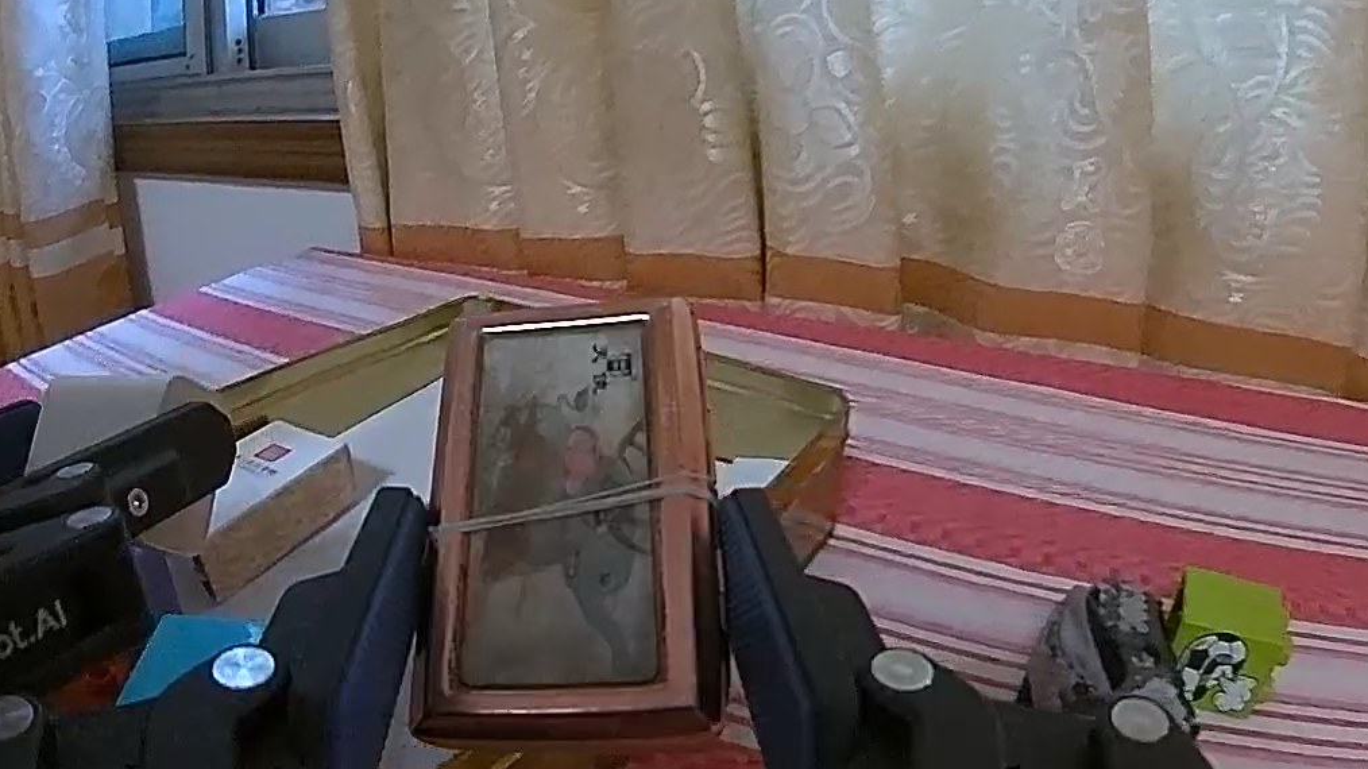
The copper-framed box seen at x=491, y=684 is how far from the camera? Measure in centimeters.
10.1 cm

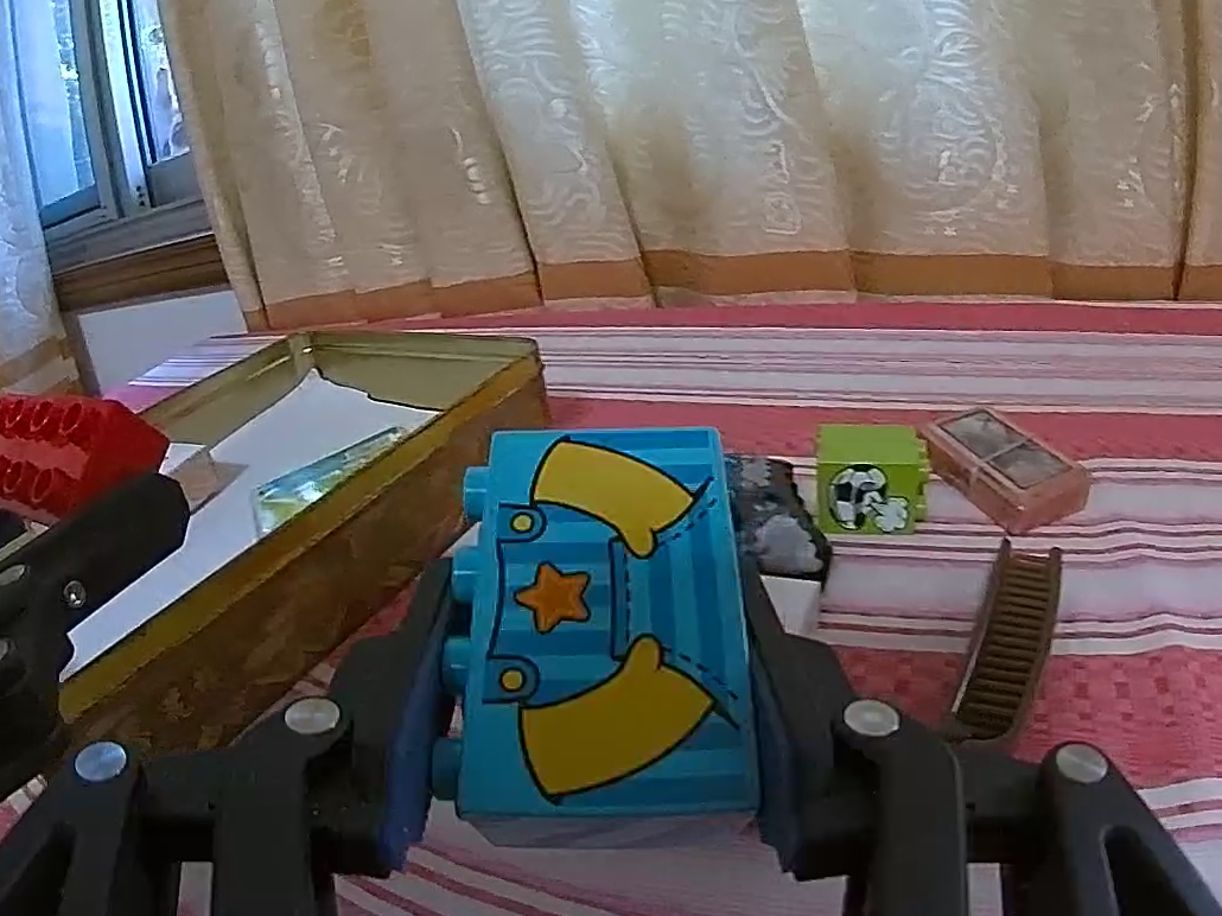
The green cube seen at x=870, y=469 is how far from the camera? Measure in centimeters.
24.7 cm

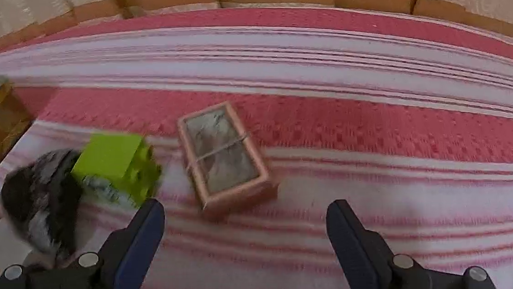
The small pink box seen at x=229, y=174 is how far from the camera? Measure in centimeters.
14.6 cm

